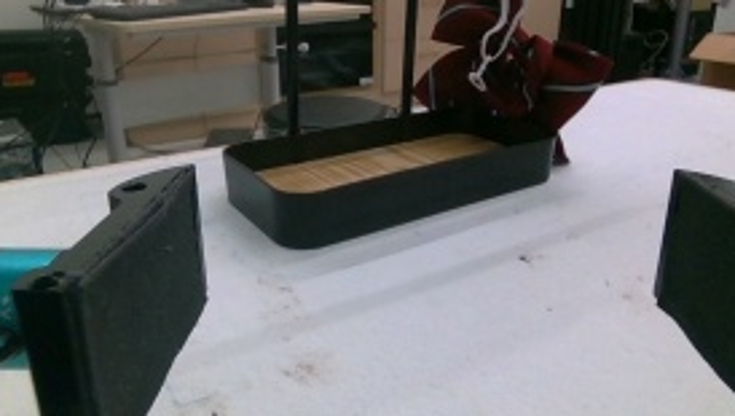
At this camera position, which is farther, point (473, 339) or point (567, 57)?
point (567, 57)

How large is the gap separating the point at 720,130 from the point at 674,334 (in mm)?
346

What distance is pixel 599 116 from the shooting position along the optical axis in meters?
0.531

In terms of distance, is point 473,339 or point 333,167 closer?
point 473,339

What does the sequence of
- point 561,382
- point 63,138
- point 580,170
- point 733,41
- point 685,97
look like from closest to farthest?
point 561,382 < point 580,170 < point 685,97 < point 733,41 < point 63,138

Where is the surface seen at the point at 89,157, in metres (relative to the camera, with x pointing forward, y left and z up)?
(2.430, 1.160, 0.215)

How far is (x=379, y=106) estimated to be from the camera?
148.9 cm

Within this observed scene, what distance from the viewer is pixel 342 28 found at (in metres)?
2.797

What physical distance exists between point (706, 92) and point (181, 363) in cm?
63.2

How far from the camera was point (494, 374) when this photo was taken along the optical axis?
20.7cm

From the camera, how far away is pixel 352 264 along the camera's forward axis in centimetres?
27.9

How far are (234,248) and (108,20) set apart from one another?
1.280 meters

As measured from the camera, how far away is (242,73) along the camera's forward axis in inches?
79.30

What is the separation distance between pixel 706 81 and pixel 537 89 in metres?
2.142

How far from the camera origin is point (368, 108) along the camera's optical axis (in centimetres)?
145.6

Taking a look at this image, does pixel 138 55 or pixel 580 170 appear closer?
pixel 580 170

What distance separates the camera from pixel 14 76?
7.754 ft

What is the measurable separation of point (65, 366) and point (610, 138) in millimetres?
475

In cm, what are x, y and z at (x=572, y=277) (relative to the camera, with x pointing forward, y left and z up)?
(26.7, -9.3, -3.2)

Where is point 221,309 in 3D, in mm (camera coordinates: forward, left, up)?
(244, 60, -42)

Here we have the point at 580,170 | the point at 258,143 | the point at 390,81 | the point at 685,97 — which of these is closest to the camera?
the point at 258,143

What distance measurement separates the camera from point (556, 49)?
36.2 cm

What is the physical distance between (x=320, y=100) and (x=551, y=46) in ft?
4.025
